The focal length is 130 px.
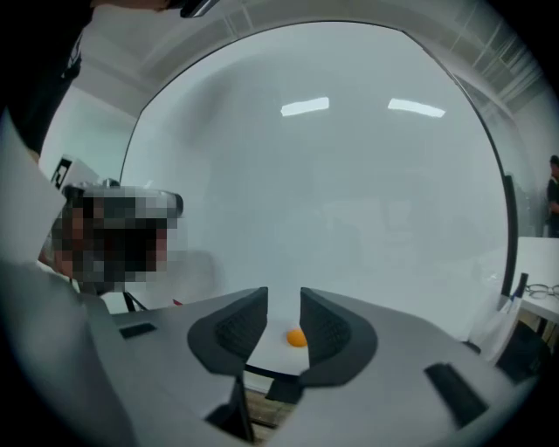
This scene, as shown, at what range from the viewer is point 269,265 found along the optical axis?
189 mm

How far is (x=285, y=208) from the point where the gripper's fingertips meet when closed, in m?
0.107

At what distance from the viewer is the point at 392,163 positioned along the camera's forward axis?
14.8cm

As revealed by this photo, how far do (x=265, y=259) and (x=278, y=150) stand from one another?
0.164m

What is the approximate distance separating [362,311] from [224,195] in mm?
224

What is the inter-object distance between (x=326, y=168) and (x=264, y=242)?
0.447 ft

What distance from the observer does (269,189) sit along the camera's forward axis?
0.187m

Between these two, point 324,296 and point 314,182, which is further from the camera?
point 314,182

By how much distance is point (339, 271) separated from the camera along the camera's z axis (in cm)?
16.7

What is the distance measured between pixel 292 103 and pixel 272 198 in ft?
0.549

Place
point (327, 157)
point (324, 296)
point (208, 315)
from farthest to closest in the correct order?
1. point (327, 157)
2. point (324, 296)
3. point (208, 315)

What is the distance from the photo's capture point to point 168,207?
0.312ft

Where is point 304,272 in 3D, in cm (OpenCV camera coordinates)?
(3.2, 7.1, 17.7)

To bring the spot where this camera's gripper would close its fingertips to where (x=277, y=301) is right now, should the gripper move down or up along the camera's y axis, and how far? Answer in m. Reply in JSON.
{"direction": "down", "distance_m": 0.069}

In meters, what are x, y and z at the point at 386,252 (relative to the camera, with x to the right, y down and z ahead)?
(0.146, 0.042, 0.153)

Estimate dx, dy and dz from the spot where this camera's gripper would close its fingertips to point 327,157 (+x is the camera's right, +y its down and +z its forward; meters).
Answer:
(0.071, -0.145, 0.062)

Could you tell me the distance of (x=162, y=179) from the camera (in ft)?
0.792

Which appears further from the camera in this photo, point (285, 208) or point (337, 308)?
point (285, 208)

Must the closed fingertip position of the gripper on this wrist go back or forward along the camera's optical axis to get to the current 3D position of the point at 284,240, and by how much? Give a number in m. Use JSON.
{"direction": "forward", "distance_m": 0.077}

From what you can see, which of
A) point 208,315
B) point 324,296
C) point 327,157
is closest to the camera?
point 208,315

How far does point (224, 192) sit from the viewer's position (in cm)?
20.4

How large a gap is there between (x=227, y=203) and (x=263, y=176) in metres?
0.072

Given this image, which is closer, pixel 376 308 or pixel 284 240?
pixel 376 308

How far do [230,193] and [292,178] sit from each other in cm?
10.1

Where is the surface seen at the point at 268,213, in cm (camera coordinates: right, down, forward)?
(-1.9, -1.3, 18.8)

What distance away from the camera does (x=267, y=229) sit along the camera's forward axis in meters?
0.189

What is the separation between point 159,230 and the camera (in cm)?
10.5
